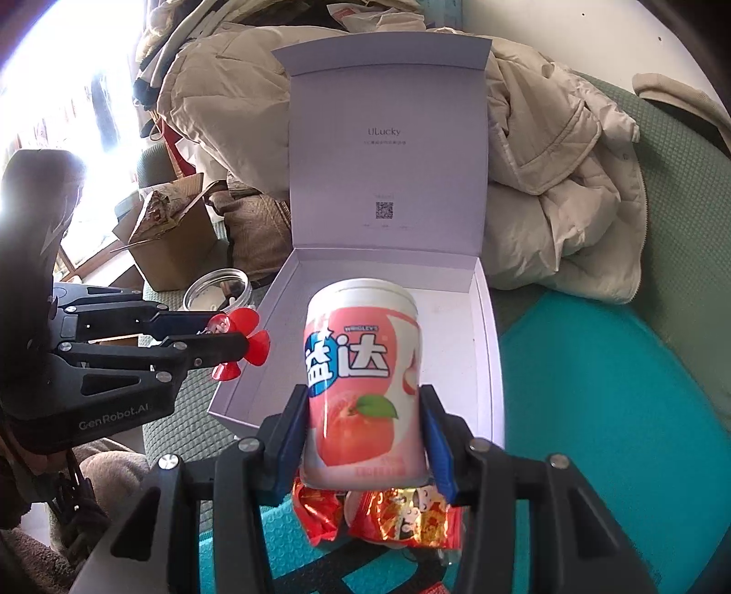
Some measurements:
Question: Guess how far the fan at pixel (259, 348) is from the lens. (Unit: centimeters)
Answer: 16.6 centimeters

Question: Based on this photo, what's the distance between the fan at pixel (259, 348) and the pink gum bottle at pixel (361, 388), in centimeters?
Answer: 9.7 centimeters

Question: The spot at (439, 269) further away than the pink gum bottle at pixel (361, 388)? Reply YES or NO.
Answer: YES

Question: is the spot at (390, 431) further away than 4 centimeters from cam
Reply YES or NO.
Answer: YES

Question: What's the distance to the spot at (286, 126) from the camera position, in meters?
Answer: 0.265 meters

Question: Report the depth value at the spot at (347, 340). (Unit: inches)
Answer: 3.9 inches

